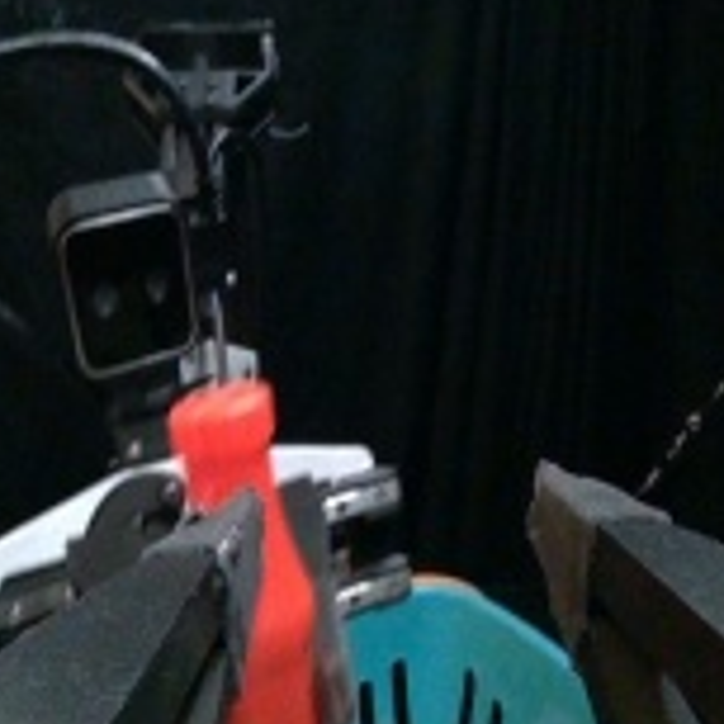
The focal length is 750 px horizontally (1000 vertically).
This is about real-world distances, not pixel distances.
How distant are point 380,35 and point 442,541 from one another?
15.92 inches

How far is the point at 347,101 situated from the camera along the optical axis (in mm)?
771

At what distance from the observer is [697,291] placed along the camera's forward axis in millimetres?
685

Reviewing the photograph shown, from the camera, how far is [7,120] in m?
0.731

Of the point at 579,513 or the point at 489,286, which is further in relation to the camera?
the point at 489,286

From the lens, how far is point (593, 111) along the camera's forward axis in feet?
2.383

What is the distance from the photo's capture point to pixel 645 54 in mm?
714

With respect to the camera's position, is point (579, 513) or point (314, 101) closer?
point (579, 513)

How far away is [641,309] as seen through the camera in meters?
0.753

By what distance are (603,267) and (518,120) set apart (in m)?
0.138

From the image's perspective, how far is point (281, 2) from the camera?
0.749 m

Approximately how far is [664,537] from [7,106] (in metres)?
0.762

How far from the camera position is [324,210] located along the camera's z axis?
0.783 metres

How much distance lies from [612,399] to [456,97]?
0.928ft

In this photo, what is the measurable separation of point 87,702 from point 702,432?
694mm

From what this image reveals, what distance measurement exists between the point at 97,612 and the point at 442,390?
70.8cm

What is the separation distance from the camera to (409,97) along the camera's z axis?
2.522 feet

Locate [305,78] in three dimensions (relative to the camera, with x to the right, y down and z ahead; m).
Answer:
(-0.057, -0.213, 0.762)

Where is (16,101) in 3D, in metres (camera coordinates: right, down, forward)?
(-0.335, -0.189, 0.731)

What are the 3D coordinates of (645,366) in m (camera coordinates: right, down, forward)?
(0.289, 0.004, 0.756)
